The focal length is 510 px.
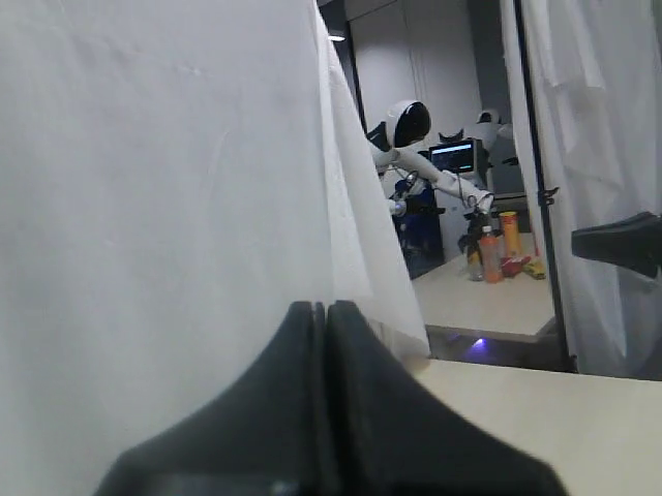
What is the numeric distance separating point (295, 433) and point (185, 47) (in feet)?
2.89

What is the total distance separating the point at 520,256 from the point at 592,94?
50.57 inches

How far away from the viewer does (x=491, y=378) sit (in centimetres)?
115.9

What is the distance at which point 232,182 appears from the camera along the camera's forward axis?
92.2 centimetres

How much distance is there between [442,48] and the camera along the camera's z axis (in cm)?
456.0

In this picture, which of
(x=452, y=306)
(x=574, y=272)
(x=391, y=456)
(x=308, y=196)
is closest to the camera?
(x=391, y=456)

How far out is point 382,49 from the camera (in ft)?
15.35

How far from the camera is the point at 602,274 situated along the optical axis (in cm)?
136.8

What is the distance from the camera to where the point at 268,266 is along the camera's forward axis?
979 millimetres

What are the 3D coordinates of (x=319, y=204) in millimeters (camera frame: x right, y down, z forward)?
(-22, -46, 1108)

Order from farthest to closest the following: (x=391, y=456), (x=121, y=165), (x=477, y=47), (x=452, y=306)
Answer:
1. (x=477, y=47)
2. (x=452, y=306)
3. (x=121, y=165)
4. (x=391, y=456)

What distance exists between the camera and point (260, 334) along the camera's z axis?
37.53 inches

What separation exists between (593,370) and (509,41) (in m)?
0.90

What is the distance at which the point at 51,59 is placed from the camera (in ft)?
2.27

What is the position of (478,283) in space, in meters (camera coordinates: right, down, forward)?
(0.683, 0.269, 2.336)

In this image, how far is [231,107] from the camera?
0.92 meters

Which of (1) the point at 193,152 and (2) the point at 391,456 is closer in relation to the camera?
(2) the point at 391,456

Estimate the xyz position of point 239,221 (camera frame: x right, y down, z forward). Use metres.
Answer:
(-0.164, -0.006, 0.931)

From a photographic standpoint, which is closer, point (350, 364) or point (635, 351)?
point (350, 364)

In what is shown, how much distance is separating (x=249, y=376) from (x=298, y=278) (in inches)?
37.91

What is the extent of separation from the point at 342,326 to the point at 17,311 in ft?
2.32

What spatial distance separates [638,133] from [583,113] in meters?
0.35

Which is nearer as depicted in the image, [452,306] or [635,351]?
[635,351]
